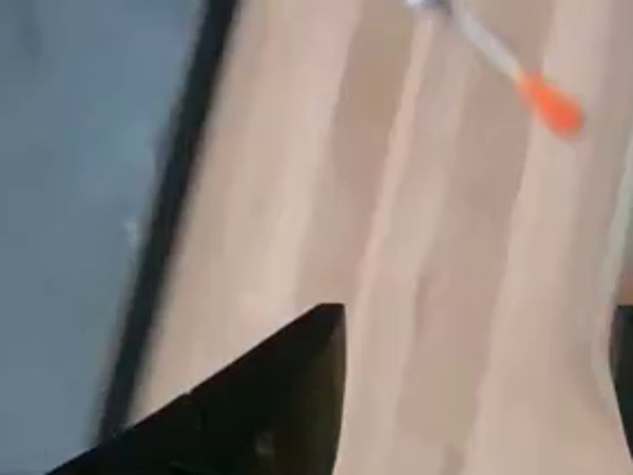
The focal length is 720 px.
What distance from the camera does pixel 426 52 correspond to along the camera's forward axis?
0.52 metres

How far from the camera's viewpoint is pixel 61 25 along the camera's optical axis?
1852 millimetres

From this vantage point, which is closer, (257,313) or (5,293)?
(257,313)

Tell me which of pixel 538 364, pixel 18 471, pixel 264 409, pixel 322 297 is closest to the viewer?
pixel 264 409

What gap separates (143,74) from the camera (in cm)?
172.9

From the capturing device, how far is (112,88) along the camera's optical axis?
5.755 feet

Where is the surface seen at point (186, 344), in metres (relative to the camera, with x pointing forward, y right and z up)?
(0.542, -0.093, -0.078)

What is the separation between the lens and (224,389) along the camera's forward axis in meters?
0.08

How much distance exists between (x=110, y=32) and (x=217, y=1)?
4.330 ft

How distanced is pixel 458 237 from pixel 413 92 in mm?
112

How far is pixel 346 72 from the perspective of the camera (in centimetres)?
53.7

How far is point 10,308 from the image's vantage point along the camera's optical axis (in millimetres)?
1734

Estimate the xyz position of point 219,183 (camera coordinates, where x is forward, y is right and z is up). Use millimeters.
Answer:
(557, -72, 41)

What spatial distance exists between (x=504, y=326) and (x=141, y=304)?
0.27 metres

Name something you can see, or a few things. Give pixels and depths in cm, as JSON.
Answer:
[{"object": "fork", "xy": [551, 103], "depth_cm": 47.3}]

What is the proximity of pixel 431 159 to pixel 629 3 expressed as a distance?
0.17m

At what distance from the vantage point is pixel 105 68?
5.815 ft

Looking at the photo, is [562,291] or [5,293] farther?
[5,293]
